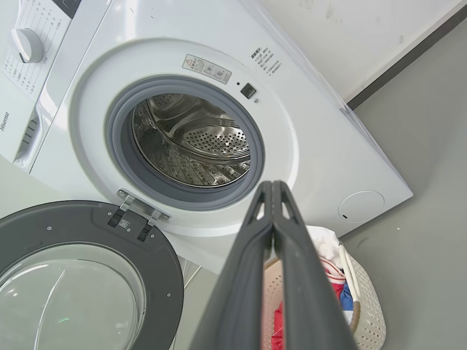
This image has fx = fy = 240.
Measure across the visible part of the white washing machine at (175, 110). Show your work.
True span ≈ 83.3 cm
Endpoints: (8, 35), (391, 207)
Apparent span = √((391 − 8)² + (207 − 35)²) = 420 px
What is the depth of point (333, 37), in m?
0.902
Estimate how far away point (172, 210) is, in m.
0.639
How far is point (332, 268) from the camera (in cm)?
55.0
